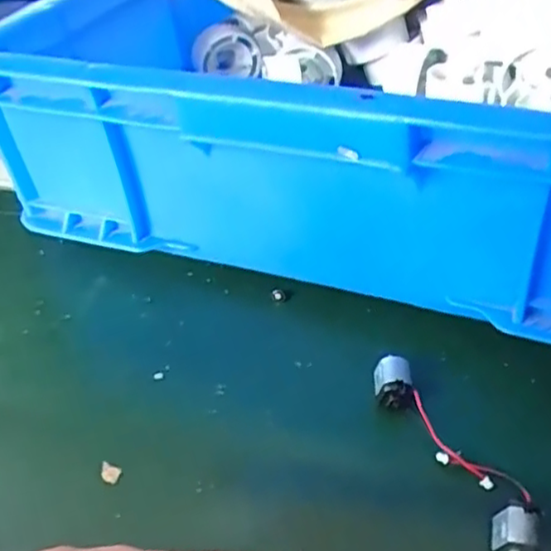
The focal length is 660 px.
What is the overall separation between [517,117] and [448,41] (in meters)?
0.262

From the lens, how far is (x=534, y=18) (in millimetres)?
432

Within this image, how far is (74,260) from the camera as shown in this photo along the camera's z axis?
0.414 m

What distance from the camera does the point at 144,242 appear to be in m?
0.394

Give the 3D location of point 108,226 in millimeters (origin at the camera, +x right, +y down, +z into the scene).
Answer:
(-101, -30, 399)

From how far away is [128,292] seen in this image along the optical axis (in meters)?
0.406

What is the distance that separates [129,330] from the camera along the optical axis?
38.9 cm

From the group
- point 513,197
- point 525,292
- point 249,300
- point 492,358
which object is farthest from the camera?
point 249,300

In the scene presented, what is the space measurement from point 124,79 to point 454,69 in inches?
10.03

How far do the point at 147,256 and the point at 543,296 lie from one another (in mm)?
224

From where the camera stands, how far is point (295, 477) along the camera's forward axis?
0.319 meters

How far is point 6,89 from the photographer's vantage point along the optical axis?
1.163 feet

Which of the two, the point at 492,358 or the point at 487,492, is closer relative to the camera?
the point at 487,492

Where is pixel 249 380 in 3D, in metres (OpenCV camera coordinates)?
(-0.014, 0.057, 0.356)

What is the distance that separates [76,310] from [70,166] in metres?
0.095

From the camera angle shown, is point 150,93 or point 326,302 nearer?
point 150,93

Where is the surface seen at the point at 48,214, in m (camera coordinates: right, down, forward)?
(-0.143, -0.039, 0.415)

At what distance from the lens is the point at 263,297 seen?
38.7 centimetres

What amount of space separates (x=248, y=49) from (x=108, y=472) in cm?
35.8

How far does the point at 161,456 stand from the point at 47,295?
134mm

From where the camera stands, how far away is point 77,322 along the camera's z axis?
0.398 metres

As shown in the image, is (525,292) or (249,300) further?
(249,300)

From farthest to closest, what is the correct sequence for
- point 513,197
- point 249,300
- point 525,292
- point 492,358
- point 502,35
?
point 502,35
point 249,300
point 492,358
point 525,292
point 513,197
